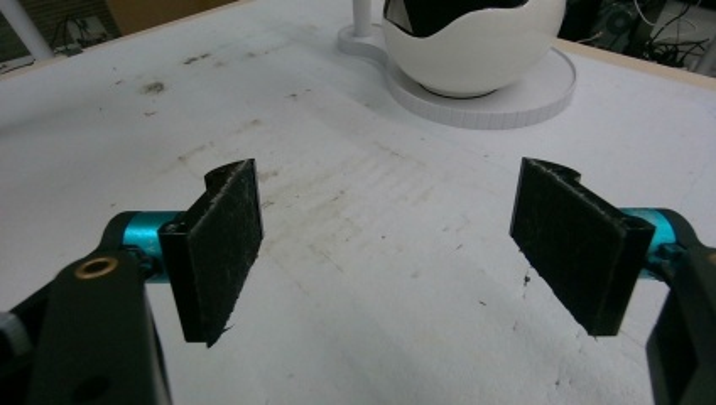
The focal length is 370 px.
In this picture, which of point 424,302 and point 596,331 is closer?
point 596,331

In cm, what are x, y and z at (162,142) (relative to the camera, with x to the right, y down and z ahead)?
(-16.5, -5.0, 31.1)

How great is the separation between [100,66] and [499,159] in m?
0.46

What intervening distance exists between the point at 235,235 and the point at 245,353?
0.11 meters

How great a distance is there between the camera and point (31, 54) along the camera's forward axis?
1893 mm

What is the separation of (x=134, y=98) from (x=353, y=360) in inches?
13.87

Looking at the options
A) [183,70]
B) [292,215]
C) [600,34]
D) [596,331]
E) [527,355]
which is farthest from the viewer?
[600,34]

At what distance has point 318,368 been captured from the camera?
16.9 centimetres

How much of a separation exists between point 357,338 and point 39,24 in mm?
2509

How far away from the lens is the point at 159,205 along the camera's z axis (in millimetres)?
255

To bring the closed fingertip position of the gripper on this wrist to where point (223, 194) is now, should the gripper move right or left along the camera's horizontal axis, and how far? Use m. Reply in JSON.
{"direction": "left", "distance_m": 0.041}

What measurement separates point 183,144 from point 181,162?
0.088 ft

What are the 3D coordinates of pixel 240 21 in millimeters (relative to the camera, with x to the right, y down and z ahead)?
(-164, -254, 512)

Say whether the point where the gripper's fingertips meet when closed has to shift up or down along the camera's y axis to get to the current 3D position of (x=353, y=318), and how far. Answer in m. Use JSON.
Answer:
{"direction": "down", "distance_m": 0.052}

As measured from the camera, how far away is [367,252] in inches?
8.40

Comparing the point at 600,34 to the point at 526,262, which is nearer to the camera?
the point at 526,262

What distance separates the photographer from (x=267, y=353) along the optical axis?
175 millimetres

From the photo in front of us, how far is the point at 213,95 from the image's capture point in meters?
0.36

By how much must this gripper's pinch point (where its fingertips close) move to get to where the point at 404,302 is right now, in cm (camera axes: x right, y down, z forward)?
(1.5, 4.5, 7.7)

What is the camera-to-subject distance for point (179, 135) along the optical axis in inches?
12.42

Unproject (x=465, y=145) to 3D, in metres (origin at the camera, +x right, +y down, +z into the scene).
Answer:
(0.081, -0.042, 0.277)

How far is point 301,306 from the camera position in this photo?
0.629 feet

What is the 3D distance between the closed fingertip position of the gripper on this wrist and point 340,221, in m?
0.12

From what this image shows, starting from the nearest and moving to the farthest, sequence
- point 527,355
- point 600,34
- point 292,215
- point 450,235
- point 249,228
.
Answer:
point 249,228, point 527,355, point 450,235, point 292,215, point 600,34

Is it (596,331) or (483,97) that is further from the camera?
(483,97)

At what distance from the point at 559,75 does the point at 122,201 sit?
36.6 cm

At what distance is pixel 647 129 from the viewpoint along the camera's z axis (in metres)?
0.28
